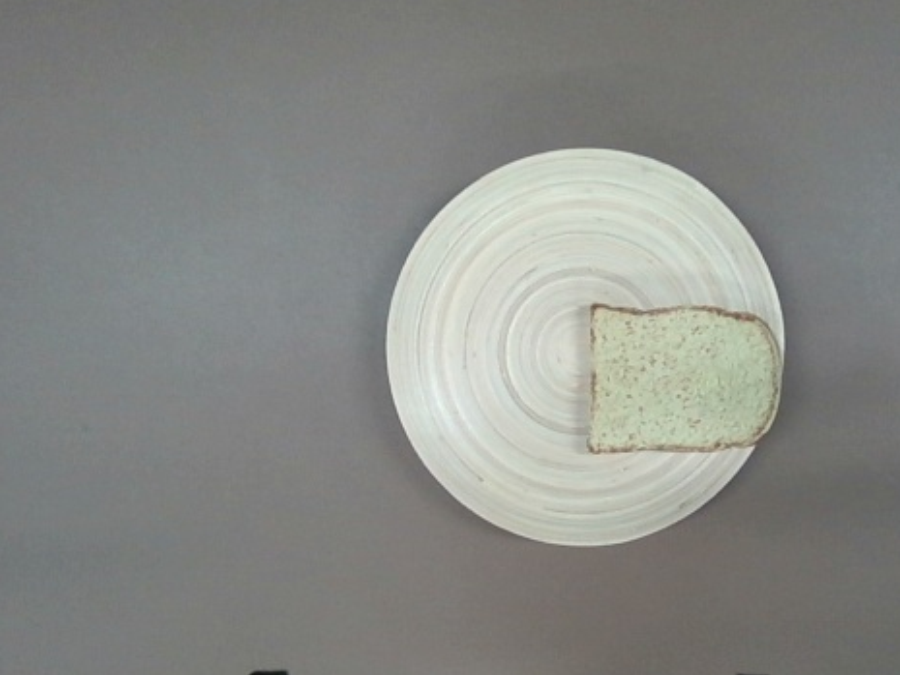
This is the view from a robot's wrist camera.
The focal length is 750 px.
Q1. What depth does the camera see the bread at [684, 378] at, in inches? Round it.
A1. 22

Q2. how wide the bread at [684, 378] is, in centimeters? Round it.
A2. 14

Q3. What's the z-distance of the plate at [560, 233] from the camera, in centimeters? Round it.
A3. 58

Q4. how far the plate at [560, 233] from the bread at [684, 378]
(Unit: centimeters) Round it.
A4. 15

